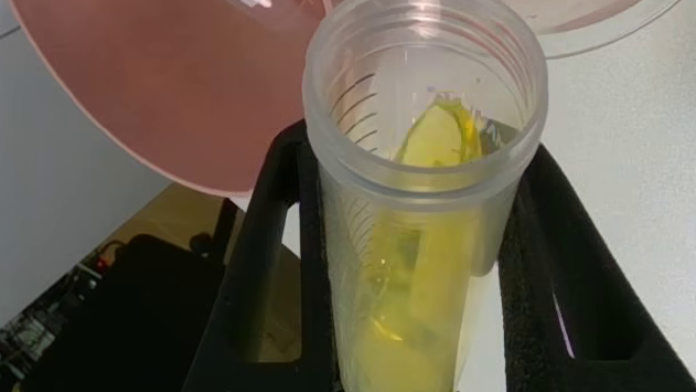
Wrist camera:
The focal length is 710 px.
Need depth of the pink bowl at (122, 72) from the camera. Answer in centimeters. 28.3 cm
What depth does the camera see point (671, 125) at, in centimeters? 23.6 cm
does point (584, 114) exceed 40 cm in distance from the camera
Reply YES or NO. NO
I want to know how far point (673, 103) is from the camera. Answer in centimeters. 23.1 cm
